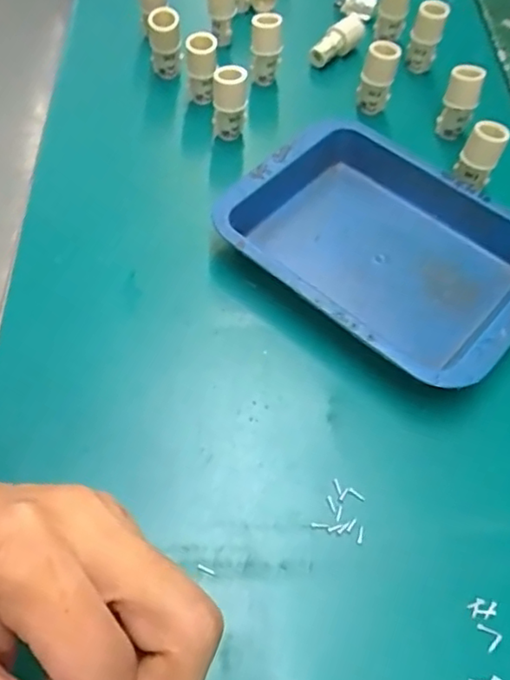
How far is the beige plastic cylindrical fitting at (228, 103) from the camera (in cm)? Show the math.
Edge pixels: (230, 64), (229, 141)
Real size ~ 4.6 cm
Size in the image = sqrt((230 - 229)**2 + (141 - 64)**2) = 77 px
Focal length ~ 610 px
Depth = focal length * real size / size in the image = 610 * 4.6 / 77 = 36.4 cm
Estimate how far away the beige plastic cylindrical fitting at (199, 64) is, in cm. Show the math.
Edge pixels: (200, 31), (200, 105)
Real size ~ 4.7 cm
Size in the image = 105 - 31 = 74 px
Depth = focal length * real size / size in the image = 610 * 4.7 / 74 = 38.7 cm
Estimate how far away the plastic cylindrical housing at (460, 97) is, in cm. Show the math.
Edge pixels: (471, 64), (448, 140)
Real size ~ 4.8 cm
Size in the image = sqrt((471 - 448)**2 + (140 - 64)**2) = 79 px
Depth = focal length * real size / size in the image = 610 * 4.8 / 79 = 37.1 cm
